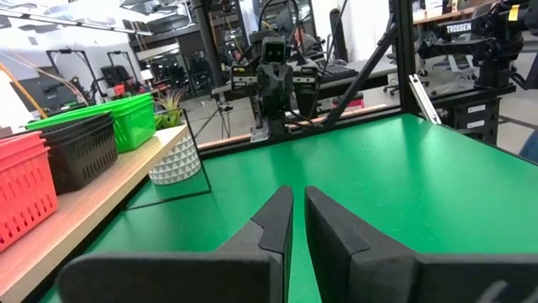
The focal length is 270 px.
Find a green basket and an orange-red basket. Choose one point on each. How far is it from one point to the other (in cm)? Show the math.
Green basket: pixel (131, 109), depth ≈ 40.1 cm
Orange-red basket: pixel (29, 200), depth ≈ 22.0 cm
Offset in the image plane ≈ 10.4 cm
Depth offset = 40.1 − 22.0 = 18.1 cm
Distance = √(offset in the image plane² + depth offset²) = √(10.4² + 18.1²) = 20.9 cm
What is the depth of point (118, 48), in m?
4.29
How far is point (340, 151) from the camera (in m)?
0.60
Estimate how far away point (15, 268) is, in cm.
18.3
